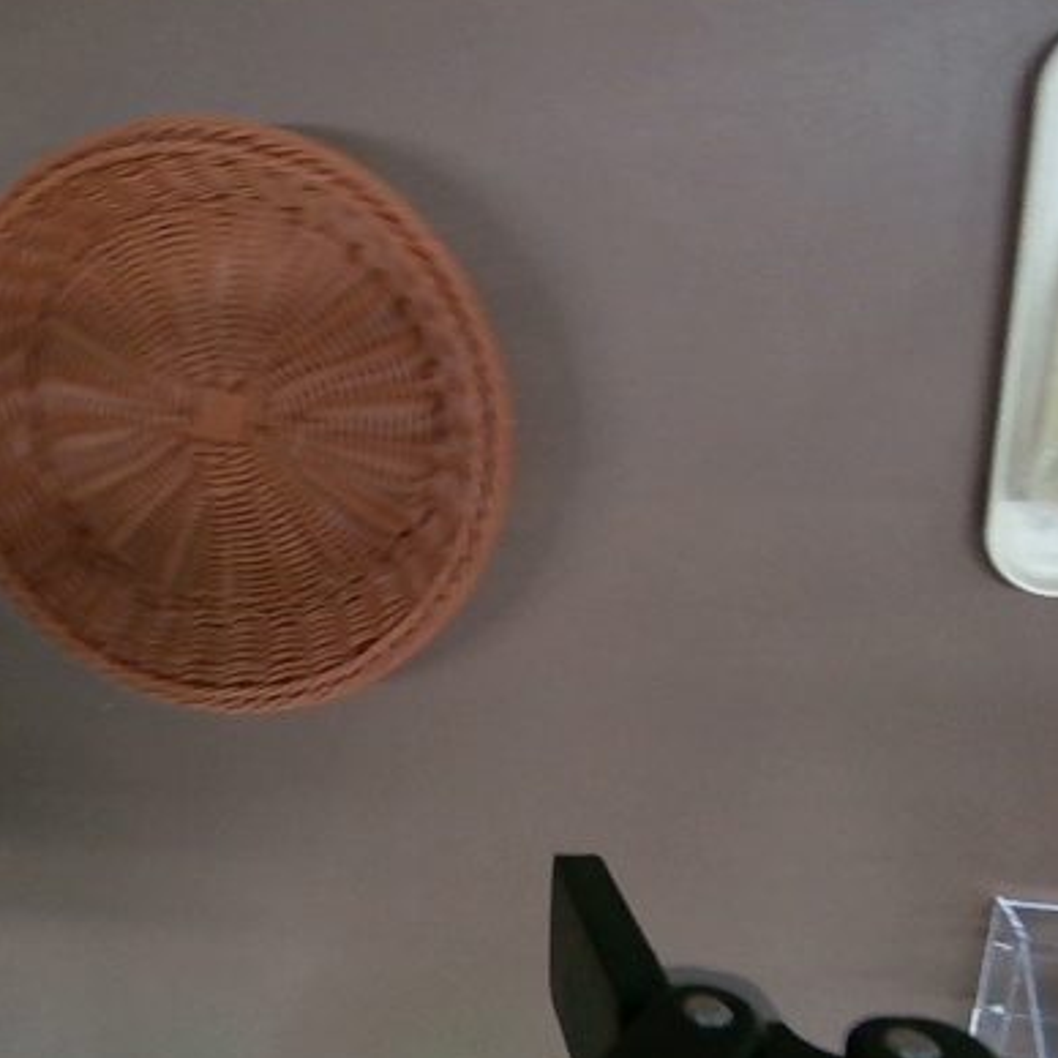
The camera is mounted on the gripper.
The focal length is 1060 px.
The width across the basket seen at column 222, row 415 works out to twenty-nine centimetres.
